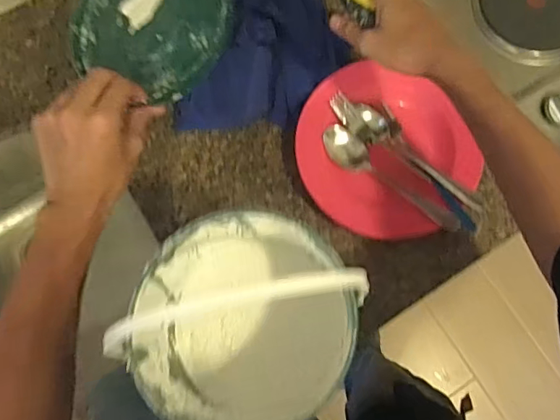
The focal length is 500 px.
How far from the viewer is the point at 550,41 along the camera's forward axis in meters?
0.600

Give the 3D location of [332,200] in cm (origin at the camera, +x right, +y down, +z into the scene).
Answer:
(6.1, -1.1, 56.3)

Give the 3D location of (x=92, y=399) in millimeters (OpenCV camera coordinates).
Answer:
(-196, 201, 561)

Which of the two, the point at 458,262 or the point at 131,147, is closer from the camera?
the point at 131,147

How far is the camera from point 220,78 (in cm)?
61.4

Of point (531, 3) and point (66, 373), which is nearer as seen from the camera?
point (66, 373)

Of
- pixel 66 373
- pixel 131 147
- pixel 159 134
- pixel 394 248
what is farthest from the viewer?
pixel 159 134

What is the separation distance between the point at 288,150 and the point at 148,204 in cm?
17.6

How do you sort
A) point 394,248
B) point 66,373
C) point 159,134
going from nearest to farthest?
1. point 66,373
2. point 394,248
3. point 159,134

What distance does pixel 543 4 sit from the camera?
2.002 ft

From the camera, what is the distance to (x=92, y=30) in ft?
1.765

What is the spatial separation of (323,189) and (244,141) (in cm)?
12.3

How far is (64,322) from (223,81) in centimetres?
33.4

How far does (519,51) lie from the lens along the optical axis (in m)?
0.604

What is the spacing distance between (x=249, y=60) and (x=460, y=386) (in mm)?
1126

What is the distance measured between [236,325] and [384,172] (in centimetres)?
24.4

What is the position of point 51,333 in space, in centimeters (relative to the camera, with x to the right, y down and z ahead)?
(-16.7, 9.2, 39.6)

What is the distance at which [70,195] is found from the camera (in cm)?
43.7

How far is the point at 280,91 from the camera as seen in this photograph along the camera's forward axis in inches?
24.06

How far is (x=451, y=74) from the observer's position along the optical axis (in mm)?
402

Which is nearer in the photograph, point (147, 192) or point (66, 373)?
point (66, 373)

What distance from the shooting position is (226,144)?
2.041 feet

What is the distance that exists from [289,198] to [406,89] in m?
0.195
